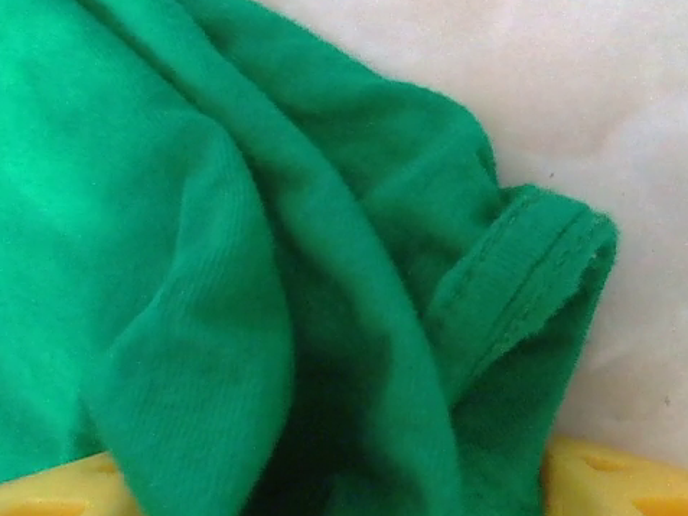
<question>Estimate the true distance between pixel <230, 375> and pixel <292, 87>. Report lengths in cm. A rough figure will do.</question>
<answer>Just about 5 centimetres.</answer>
<question>What's the 3D distance pixel <416, 129> to pixel <620, 205>? Report lengths in cm. A rough figure will do.</question>
<answer>Around 3 centimetres.</answer>
<question>Pixel <127, 178> and pixel <639, 92>: distance? Report lengths in cm. A rough figure will do.</question>
<answer>8 centimetres</answer>
<question>In this picture, how far from the camera is pixel <127, 178>? Report lengths in cm. A rough figure will do.</question>
<answer>Roughly 9 centimetres.</answer>
<question>depth from camera for pixel <230, 375>
Report lengths in cm. A rough figure will do.</question>
<answer>That's 7 centimetres.</answer>
<question>What is the depth value of pixel <639, 92>? Report lengths in cm. A rough figure will do.</question>
<answer>I'd estimate 8 centimetres.</answer>
<question>Looking at this photo, what's the depth of pixel <620, 205>? Report lengths in cm. A rough figure will do.</question>
<answer>Around 8 centimetres.</answer>
